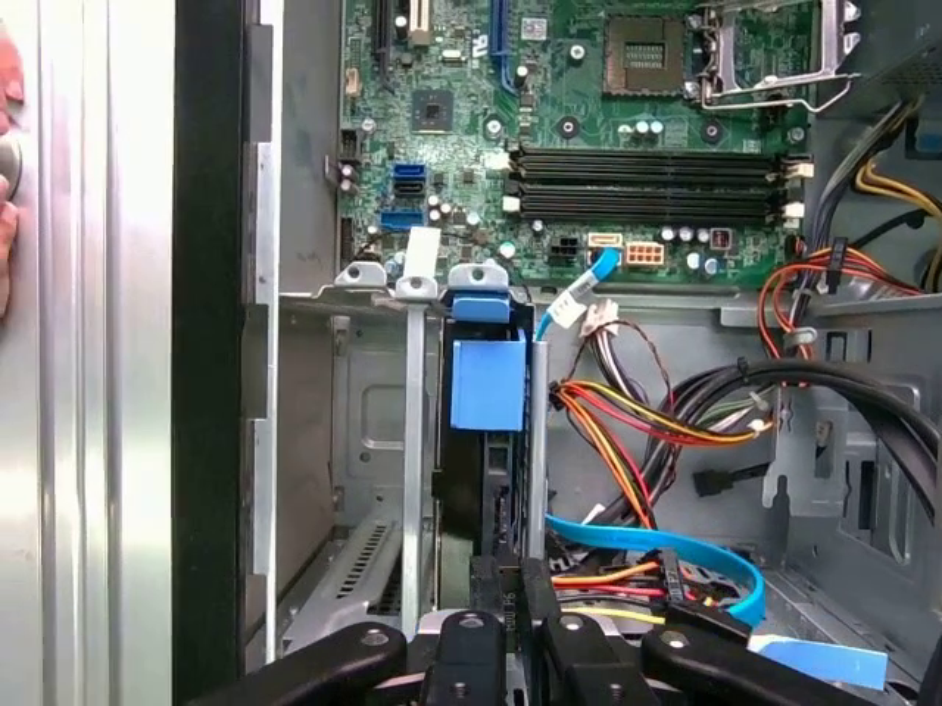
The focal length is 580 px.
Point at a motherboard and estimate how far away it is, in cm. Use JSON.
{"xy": [548, 131], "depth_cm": 31.0}
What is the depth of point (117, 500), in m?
0.341
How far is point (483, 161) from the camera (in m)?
0.311
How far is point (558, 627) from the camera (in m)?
0.110
